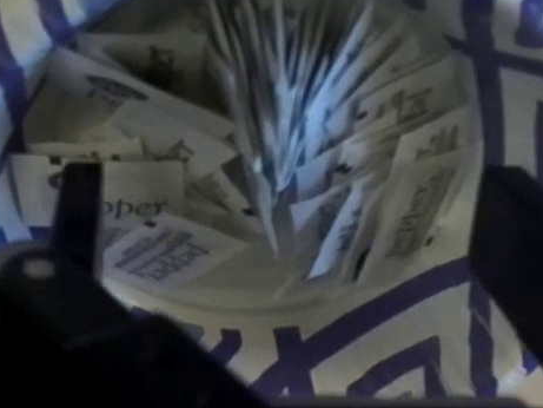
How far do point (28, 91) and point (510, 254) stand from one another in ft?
0.303

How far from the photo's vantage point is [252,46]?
160mm

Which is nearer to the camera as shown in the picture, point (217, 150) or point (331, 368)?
point (217, 150)

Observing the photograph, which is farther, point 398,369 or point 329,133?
point 398,369

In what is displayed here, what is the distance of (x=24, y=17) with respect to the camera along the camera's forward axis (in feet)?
0.467

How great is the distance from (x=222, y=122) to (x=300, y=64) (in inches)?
0.77

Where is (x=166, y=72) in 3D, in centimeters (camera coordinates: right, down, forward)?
(-2.1, -2.6, 16.8)

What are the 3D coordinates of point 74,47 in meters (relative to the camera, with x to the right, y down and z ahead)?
(-0.037, -0.030, 0.159)

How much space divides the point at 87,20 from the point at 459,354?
0.403ft

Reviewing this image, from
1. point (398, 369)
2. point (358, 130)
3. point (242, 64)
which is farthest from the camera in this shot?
point (398, 369)

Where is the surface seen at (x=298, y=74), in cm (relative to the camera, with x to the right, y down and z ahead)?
(0.5, -2.4, 16.4)

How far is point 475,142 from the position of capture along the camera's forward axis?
203 millimetres

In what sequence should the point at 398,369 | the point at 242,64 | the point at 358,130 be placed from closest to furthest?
1. the point at 242,64
2. the point at 358,130
3. the point at 398,369

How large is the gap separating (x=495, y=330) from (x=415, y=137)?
2.05 inches

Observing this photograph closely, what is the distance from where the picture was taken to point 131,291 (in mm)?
224

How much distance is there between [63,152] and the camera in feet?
0.596

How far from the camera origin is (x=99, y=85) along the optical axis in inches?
6.59

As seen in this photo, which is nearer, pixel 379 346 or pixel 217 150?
pixel 217 150

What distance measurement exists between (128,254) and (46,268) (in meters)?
0.091

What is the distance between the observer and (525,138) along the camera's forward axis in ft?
0.632

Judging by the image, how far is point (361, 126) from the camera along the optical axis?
0.185 metres

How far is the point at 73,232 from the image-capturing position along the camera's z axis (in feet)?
0.431
